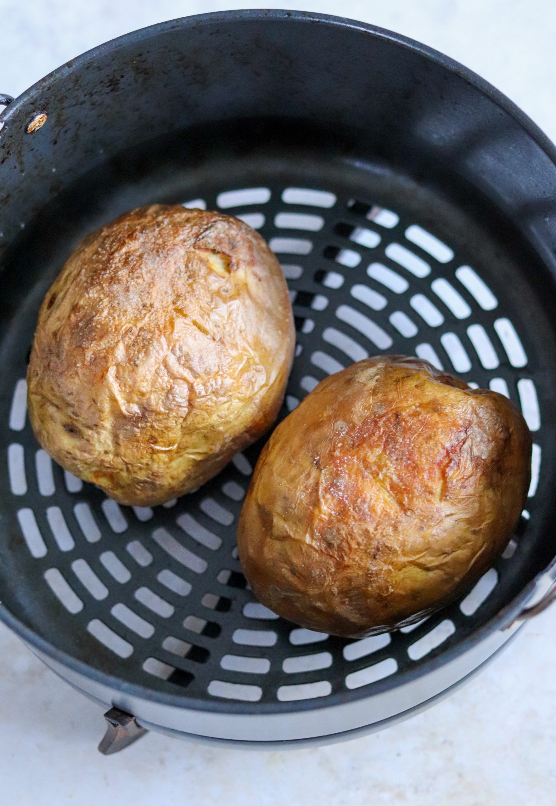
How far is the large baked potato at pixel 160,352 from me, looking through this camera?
Its depth is about 407 mm.
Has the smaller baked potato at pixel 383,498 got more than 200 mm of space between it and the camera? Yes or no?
Yes
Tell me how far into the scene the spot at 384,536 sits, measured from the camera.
Close to 387 mm.
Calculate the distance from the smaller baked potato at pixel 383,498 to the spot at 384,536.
Around 13 mm.
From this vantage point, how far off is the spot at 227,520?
Roughly 478 mm from the viewpoint.
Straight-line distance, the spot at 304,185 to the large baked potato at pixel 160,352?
Roughly 141 mm in a straight line.
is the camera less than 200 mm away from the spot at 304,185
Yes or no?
No
